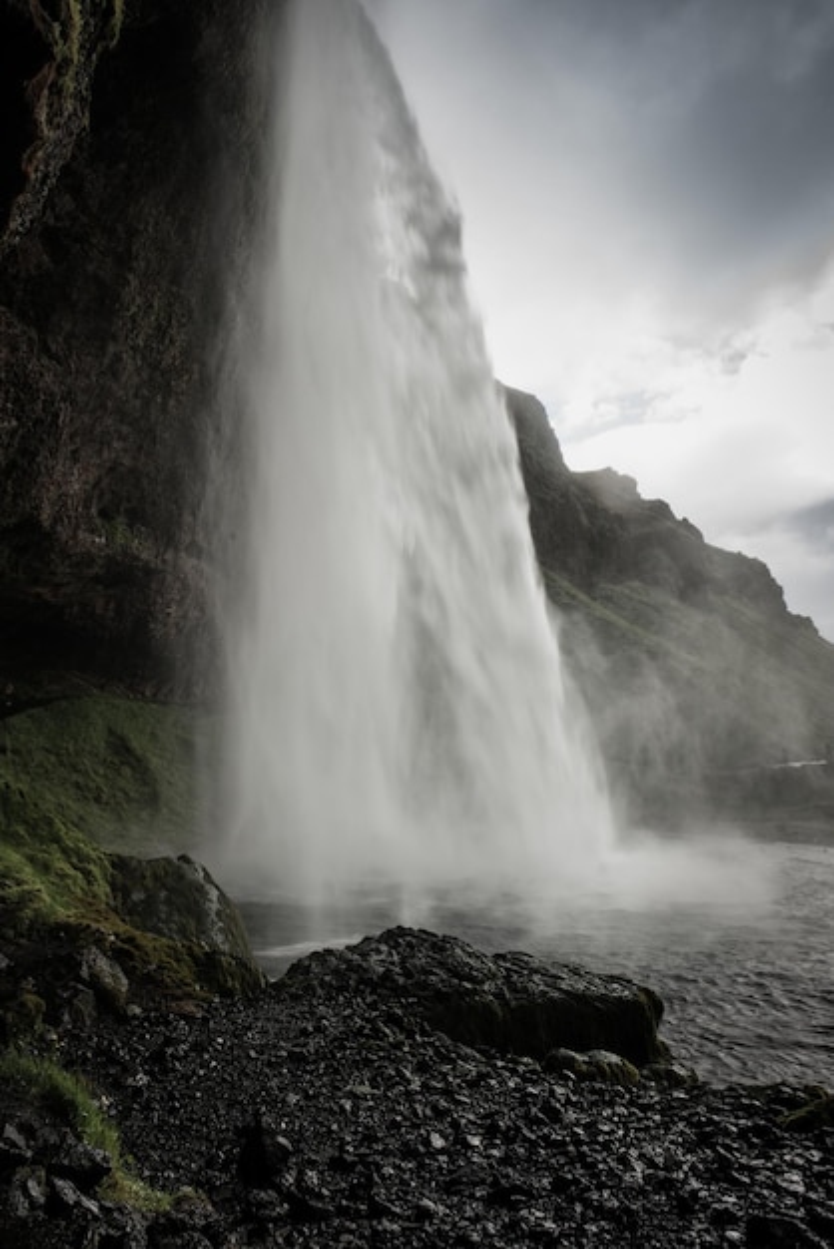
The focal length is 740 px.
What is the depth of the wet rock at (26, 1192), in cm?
502.0
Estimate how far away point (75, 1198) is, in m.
5.074
